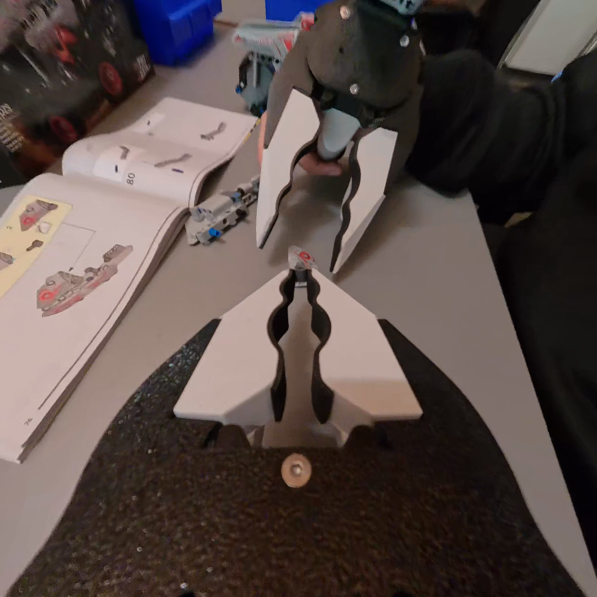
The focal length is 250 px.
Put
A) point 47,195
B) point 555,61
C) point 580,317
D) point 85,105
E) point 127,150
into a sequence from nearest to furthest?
point 580,317 → point 47,195 → point 127,150 → point 85,105 → point 555,61

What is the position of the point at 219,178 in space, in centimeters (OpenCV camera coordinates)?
(-8.2, -12.4, 25.9)

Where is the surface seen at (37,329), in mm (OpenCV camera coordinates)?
(-167, 20, 160)

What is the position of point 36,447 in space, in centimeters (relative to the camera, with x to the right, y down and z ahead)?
(-13.8, 7.8, 13.2)

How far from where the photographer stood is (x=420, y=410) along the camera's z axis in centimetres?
6.5

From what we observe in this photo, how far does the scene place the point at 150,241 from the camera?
194 mm

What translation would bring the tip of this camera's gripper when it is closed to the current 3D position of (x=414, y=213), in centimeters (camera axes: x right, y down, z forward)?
(12.1, -7.5, 10.9)

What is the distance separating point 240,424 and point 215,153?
29.5 cm

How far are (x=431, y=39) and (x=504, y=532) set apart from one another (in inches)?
48.39

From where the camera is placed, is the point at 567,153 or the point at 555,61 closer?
the point at 567,153

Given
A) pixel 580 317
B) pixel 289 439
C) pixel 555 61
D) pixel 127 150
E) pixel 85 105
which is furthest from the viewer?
pixel 555 61

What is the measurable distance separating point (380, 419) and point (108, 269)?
0.680 ft

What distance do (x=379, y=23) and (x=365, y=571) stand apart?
24.5cm

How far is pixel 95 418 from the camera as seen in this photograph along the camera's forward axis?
0.464 ft

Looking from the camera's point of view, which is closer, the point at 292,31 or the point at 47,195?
the point at 47,195

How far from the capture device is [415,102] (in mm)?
167

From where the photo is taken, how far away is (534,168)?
0.268 metres

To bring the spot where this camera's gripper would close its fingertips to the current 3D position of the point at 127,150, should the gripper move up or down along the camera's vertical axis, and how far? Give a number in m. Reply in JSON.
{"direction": "up", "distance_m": 0.128}

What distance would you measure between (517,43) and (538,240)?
4.042m

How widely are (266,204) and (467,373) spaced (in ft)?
0.601

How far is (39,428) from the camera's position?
13.4cm

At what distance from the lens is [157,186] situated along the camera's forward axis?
0.226m

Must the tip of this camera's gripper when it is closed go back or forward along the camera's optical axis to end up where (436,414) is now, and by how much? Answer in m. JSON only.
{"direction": "back", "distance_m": 0.088}

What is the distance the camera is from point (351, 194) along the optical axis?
183 mm

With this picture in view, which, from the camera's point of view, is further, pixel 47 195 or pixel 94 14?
pixel 94 14

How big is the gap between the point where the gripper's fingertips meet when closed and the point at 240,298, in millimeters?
60

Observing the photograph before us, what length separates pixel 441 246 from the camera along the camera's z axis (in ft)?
0.789
